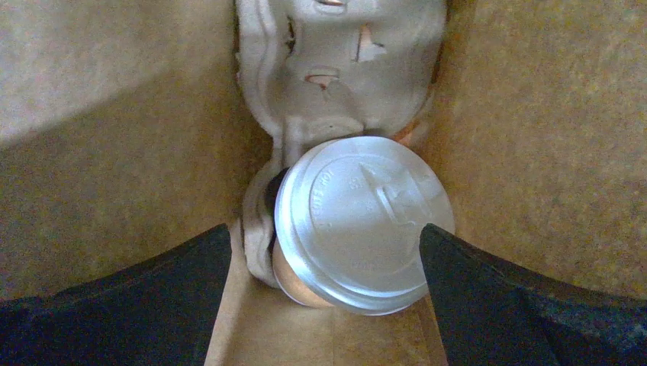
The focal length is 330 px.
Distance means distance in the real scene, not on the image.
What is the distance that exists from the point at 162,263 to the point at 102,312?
30 millimetres

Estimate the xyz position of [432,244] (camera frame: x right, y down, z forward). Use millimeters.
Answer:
(41, 23, 129)

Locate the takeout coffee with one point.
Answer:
(362, 221)

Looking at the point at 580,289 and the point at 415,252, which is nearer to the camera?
the point at 580,289

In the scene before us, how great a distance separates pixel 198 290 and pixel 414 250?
0.312 feet

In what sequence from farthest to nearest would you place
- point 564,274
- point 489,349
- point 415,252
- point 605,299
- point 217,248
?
point 415,252, point 217,248, point 564,274, point 489,349, point 605,299

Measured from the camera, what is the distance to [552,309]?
0.060 meters

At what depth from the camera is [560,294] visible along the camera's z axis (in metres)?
0.066

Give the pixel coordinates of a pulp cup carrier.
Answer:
(336,69)

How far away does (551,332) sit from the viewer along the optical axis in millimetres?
61

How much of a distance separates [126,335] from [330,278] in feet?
0.275

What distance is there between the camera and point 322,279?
141mm

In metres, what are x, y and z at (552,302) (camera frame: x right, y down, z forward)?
(0.042, 0.022, 0.061)

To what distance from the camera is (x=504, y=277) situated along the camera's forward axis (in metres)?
0.081

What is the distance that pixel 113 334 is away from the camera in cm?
6.7

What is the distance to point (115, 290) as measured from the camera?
2.82 inches

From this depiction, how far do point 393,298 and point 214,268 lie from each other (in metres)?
0.077

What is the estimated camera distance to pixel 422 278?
5.89 inches

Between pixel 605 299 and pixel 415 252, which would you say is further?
pixel 415 252
